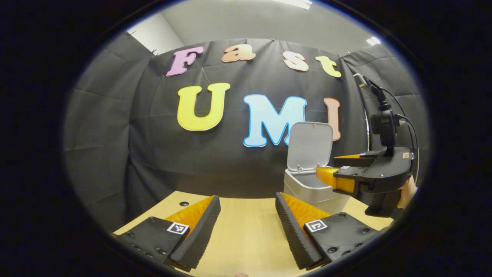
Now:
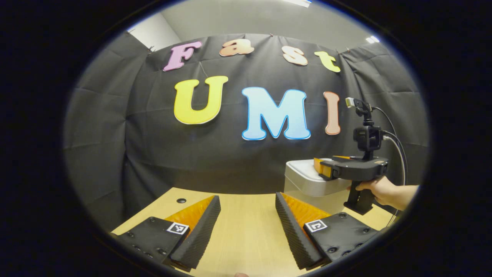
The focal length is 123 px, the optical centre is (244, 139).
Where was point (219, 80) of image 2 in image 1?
[221, 87]
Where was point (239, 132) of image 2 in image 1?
[241, 139]
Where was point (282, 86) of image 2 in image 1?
[283, 93]
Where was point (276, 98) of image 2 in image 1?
[277, 105]
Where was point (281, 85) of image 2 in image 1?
[282, 92]
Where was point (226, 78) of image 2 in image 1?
[228, 85]
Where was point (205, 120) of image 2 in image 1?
[208, 127]
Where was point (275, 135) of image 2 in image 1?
[275, 142]
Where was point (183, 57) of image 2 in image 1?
[185, 62]
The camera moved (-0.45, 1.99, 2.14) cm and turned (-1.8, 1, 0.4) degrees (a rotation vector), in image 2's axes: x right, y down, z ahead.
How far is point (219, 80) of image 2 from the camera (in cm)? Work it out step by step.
Match in image 1: (221, 87)
Lens distortion: too large to triangulate
Depth by eye ≈ 66.4 cm
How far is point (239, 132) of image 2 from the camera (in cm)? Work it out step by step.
Match in image 1: (241, 139)
Lens distortion: small
Without the rotation = (241, 139) rotated by (1.8, -1, -0.4) degrees = (239, 135)
Disparity in y = 135 − 132 = 3 px, too small to triangulate
Depth by eye ≈ 68.3 cm
